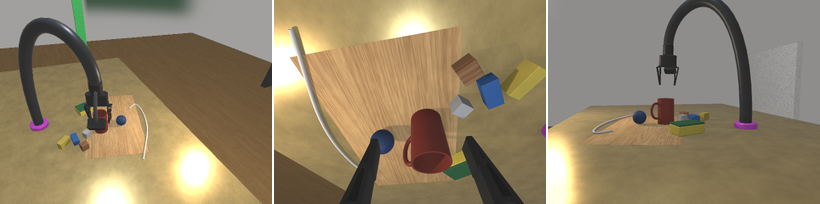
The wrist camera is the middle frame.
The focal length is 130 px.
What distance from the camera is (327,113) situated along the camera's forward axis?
0.31 meters

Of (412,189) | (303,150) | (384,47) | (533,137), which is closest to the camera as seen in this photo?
(384,47)

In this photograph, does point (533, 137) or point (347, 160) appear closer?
point (533, 137)

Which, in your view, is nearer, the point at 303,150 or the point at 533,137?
the point at 533,137

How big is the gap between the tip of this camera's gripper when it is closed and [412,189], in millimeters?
534

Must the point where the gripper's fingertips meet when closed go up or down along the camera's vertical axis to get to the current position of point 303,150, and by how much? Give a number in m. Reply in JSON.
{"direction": "down", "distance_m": 0.107}

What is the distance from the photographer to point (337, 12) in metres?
0.19

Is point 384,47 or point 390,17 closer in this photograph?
point 390,17

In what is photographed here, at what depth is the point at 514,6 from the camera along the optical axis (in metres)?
0.19

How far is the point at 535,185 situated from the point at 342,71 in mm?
758

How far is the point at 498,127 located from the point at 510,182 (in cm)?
32.8

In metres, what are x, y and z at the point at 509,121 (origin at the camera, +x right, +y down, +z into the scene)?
(0.234, 0.045, 0.317)

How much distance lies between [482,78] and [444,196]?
55.8 cm

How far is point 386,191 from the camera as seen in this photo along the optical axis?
551 mm

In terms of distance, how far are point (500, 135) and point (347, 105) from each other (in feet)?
1.25

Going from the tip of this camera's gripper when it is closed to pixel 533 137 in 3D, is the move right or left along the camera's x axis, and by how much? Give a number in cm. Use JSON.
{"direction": "right", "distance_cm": 31.1}

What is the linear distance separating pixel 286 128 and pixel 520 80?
1.678ft

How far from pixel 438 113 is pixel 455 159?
169mm

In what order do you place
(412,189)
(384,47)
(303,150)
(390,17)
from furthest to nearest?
(412,189) > (303,150) > (384,47) > (390,17)

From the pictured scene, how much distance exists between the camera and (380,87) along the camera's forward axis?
265 mm

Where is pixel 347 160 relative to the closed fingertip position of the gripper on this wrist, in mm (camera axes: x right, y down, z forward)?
(-203, 148, 309)

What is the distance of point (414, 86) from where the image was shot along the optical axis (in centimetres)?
26.4

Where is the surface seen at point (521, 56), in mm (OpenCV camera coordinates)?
(189, -77, 228)

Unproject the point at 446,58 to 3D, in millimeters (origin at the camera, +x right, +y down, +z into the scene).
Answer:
(62, -74, 231)

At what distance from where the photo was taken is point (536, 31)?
0.21m

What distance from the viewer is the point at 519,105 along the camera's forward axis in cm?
29.0

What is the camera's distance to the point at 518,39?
0.698 ft
